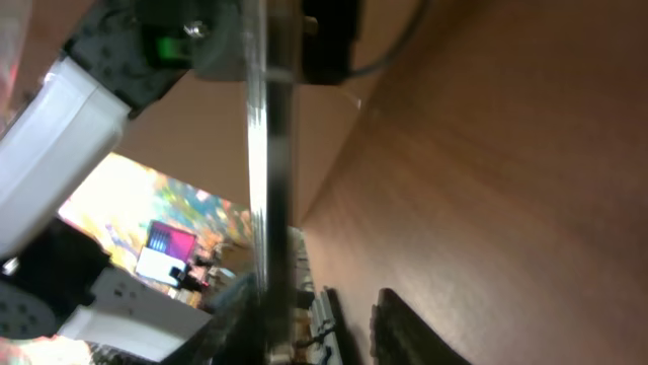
Q: Pixel column 81, row 40 is how far from the camera (mm)? Answer in a sentence.
A: The camera's distance to pixel column 81, row 40 comes out to 208 mm.
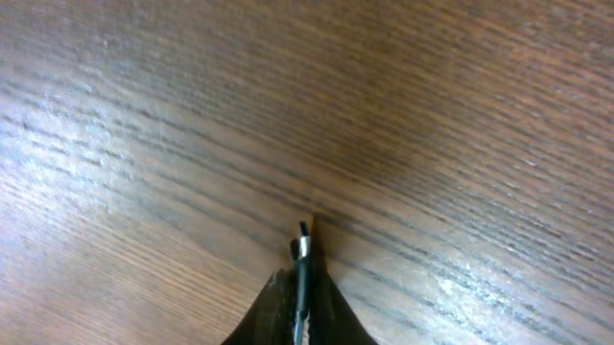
Q: Pixel column 63, row 323 is how far from the camera (mm)? Answer in a sentence.
A: The camera's distance to pixel column 63, row 323 comes out to 130 mm.
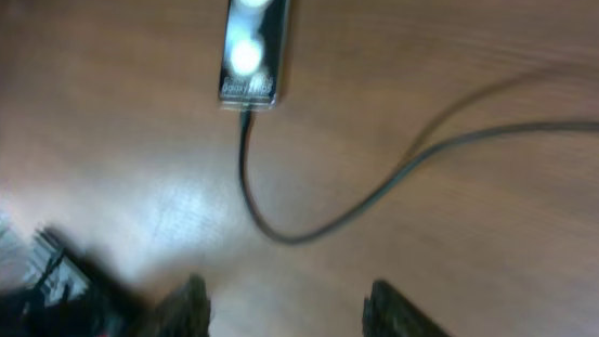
Q: Pixel column 198, row 48 is how far from the camera (mm)? Answer in a sentence.
A: The camera's distance to pixel column 198, row 48 comes out to 375 mm.
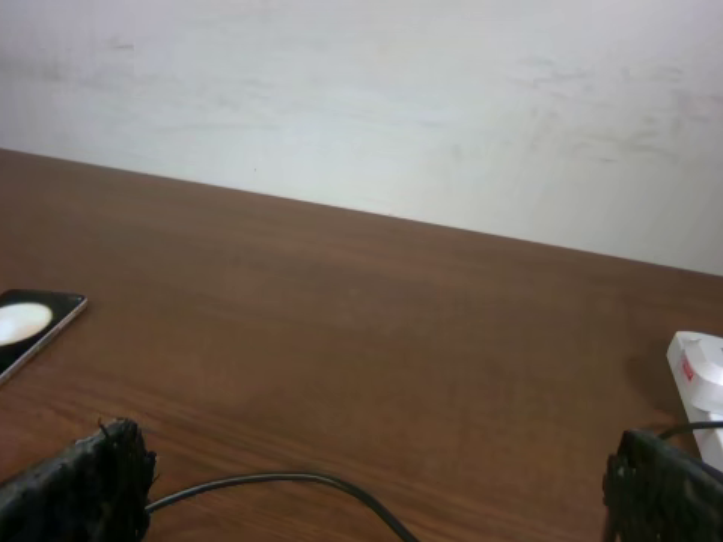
Q: Pixel column 428, row 208 is how far from the camera (mm)? Answer in a sentence.
A: The camera's distance to pixel column 428, row 208 comes out to 630 mm.
